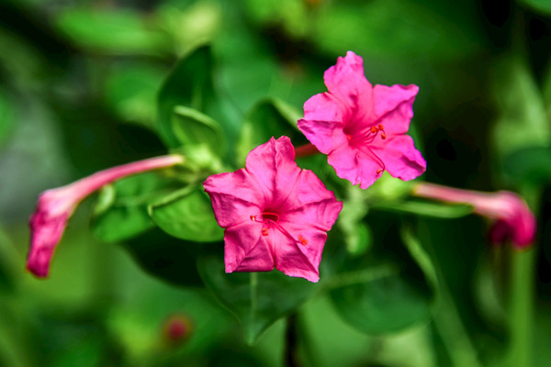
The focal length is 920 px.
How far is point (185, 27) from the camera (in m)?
0.273
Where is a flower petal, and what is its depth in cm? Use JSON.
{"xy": [274, 170], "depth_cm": 16.4}
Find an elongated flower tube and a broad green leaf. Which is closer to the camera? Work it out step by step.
Elongated flower tube: pixel (67, 204), depth: about 18.5 cm
Broad green leaf: pixel (381, 283), depth: about 21.8 cm
Compare the depths: 18.5 < 21.8
Answer: elongated flower tube
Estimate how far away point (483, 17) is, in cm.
26.8
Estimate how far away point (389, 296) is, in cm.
21.6
